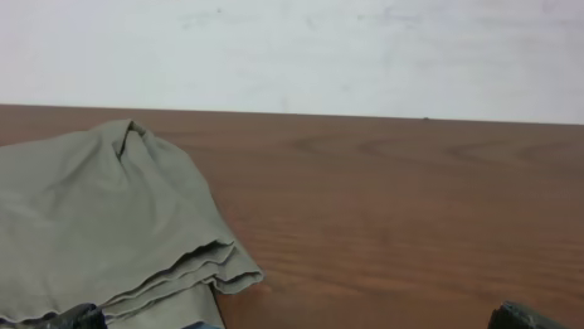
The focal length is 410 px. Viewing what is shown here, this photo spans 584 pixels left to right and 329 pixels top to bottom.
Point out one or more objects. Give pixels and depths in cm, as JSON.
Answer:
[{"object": "grey-green garment", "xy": [44, 242], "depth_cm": 28.3}, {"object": "plain light wall", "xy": [399, 28], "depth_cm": 54.6}]

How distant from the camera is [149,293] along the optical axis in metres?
0.264

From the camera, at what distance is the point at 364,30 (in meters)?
0.553

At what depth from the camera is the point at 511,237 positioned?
1.218 ft

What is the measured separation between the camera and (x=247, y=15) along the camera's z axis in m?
0.560

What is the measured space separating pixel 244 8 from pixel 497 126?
1.283 feet

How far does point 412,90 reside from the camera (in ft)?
1.923

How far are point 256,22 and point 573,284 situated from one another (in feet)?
1.534

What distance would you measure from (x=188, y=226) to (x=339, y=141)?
0.918 feet

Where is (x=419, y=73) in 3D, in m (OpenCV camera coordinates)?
(0.179, -0.127, 0.574)

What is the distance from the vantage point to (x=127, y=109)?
2.095 feet

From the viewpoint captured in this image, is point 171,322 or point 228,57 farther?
point 228,57

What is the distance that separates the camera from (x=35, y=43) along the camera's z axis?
2.001ft

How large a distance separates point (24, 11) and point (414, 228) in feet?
1.980

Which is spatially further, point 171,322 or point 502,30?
point 502,30

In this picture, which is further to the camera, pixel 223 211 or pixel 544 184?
pixel 544 184

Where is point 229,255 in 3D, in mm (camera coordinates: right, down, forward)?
(-48, 70, 316)

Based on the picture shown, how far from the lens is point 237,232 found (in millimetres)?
378
